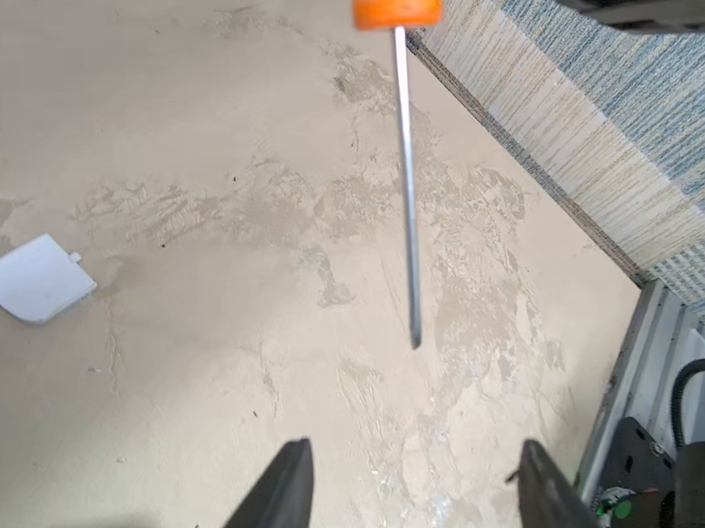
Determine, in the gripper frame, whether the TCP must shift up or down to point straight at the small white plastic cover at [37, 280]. down
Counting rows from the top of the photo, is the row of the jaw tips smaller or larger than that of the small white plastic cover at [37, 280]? larger
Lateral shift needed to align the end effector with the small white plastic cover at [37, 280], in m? 0.236 metres to the left
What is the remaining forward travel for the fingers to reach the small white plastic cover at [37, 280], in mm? about 172 millimetres
